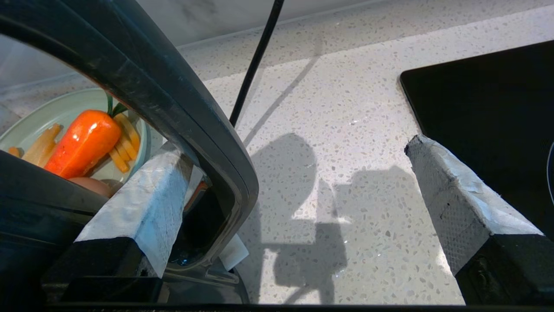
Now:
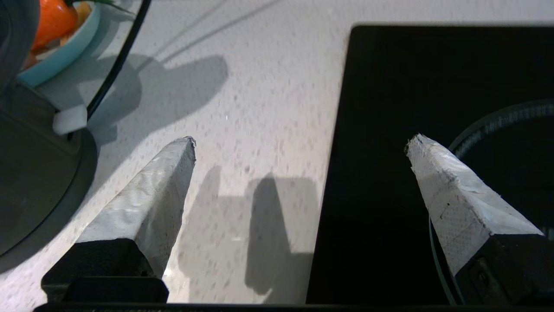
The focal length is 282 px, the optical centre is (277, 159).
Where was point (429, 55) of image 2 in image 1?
[476, 85]
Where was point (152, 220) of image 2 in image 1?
on the gripper
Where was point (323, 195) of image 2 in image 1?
hidden
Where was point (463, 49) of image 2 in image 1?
[500, 74]
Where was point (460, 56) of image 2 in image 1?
[501, 81]
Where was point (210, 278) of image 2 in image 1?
out of view
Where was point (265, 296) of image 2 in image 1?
out of view
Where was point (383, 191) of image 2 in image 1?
hidden
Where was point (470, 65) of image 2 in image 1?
[513, 86]
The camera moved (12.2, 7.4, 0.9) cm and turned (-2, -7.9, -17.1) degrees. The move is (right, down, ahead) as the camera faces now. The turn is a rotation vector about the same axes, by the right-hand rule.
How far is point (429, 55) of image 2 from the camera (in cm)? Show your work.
Same point in image 1: (476, 85)
Lens distortion: small
With the camera's turn undone = (476, 85) rotated by (2, 7.9, 17.1) degrees = (559, 141)
Disparity in x = 559 - 429 = 130 px
Pixels from centre = 559 - 277 = 282 px
Depth = (focal length * move right - pixels from centre * move ahead) / disparity = (282 * 12.2 - 282 * 0.9) / 130 = (3440.4 - 253.8) / 130 = 3186.6 / 130 = 24.5 cm
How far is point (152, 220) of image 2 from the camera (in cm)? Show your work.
Same point in image 1: it moves with the camera, so can't triangulate
Depth: about 8.7 cm
